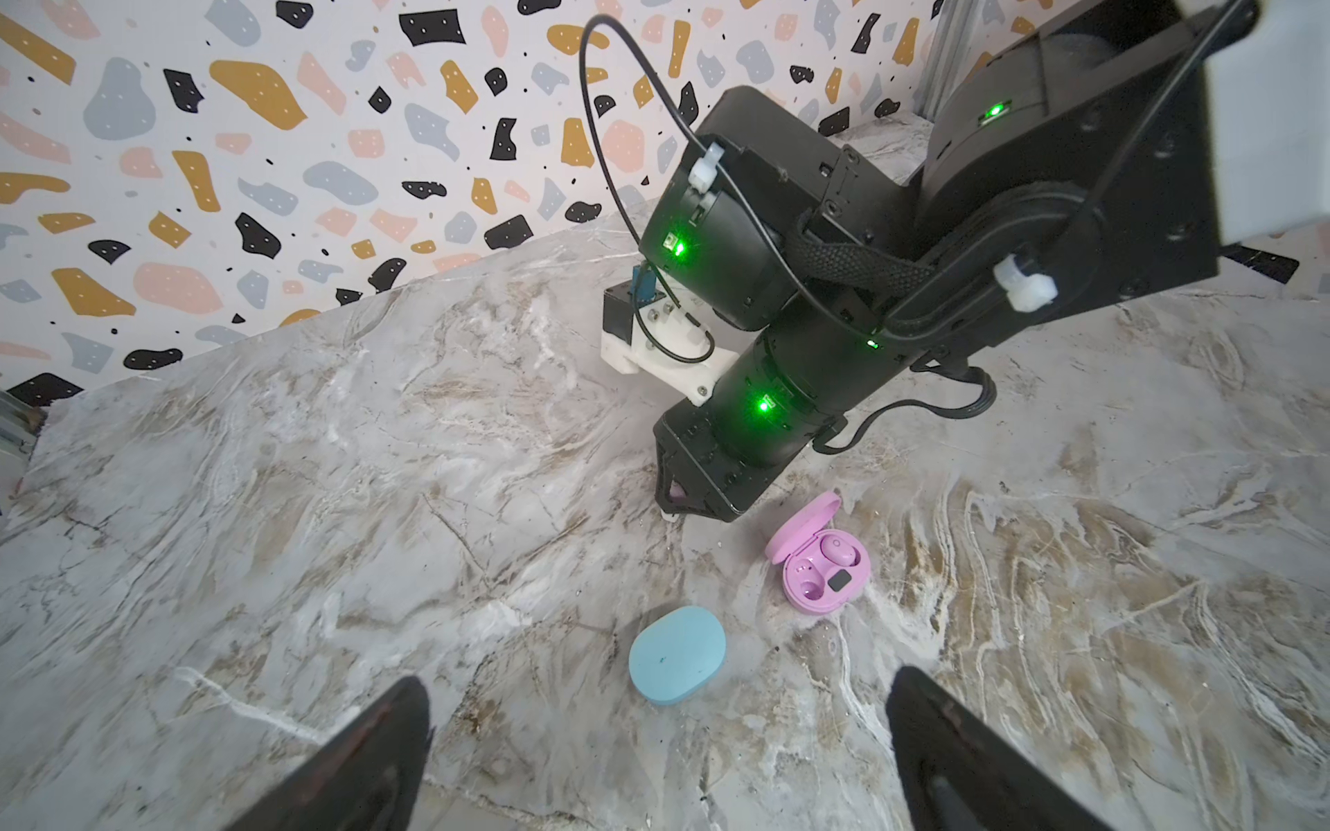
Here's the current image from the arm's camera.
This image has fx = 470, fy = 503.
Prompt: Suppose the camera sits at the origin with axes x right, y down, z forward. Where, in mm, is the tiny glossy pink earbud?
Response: (117, 69, 299)

